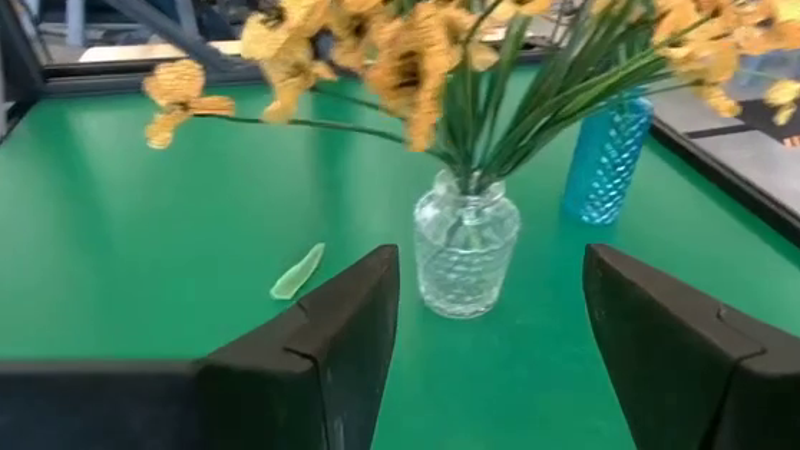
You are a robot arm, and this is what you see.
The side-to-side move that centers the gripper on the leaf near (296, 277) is 0.129 m to the left.
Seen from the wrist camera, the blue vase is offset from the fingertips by 0.129 m to the right.
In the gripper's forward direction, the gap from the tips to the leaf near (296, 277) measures 0.224 m.
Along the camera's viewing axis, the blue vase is 0.384 m out.
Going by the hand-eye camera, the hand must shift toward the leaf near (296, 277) down.
